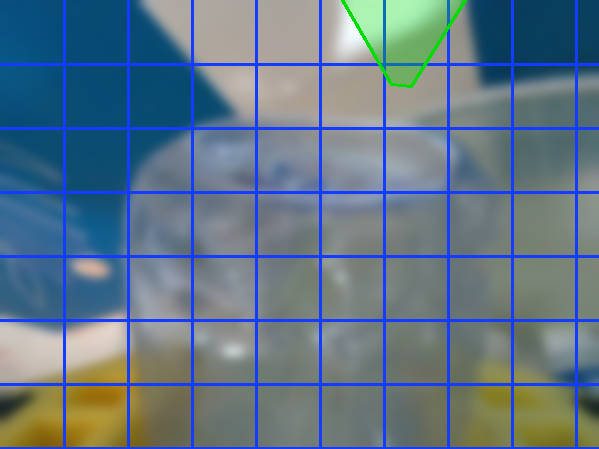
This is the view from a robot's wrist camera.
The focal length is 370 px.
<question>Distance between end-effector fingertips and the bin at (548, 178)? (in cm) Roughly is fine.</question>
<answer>about 13 cm</answer>
